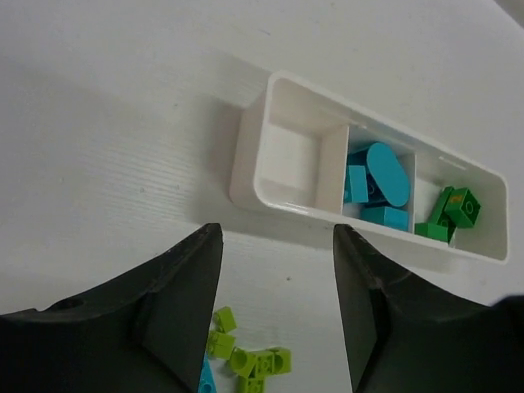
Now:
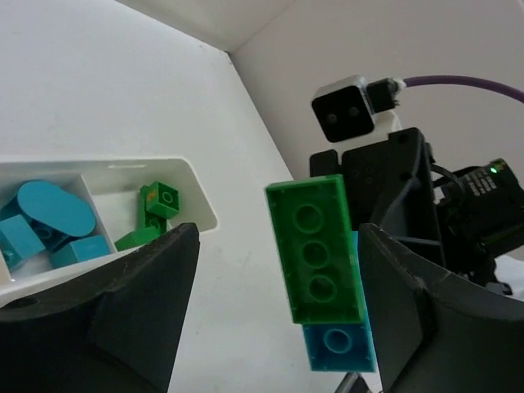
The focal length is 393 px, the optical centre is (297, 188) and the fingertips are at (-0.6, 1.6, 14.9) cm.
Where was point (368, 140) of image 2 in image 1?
out of view
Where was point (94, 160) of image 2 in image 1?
[432, 145]
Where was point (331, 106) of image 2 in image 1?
out of view
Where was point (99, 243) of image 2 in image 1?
[403, 218]
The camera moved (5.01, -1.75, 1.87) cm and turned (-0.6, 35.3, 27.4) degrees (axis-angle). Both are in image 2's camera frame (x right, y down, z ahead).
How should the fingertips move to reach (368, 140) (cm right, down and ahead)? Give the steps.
Match in image 1: out of view, so can't triangulate
Depth ≈ 30.0 cm
Right of the camera = (x − centre x) × depth / focal length = (368 − 297) × 30.0 / 393 = 5.4 cm
Down from the camera = (y − centre y) × depth / focal length = (140 − 188) × 30.0 / 393 = -3.7 cm
Offset = (right, down, depth) − fingertips = (5.4, -3.7, 30.0) − (-0.6, 1.6, 14.9) = (6.0, -5.3, 15.1) cm
Is that point where the fingertips would close? no
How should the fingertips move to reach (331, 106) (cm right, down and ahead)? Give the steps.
Match in image 1: out of view, so can't triangulate
Depth ≈ 29.6 cm
Right of the camera = (x − centre x) × depth / focal length = (331 − 297) × 29.6 / 393 = 2.6 cm
Down from the camera = (y − centre y) × depth / focal length = (106 − 188) × 29.6 / 393 = -6.2 cm
Offset = (right, down, depth) − fingertips = (2.6, -6.2, 29.6) − (-0.6, 1.6, 14.9) = (3.2, -7.8, 14.7) cm
Is that point where the fingertips would close? no
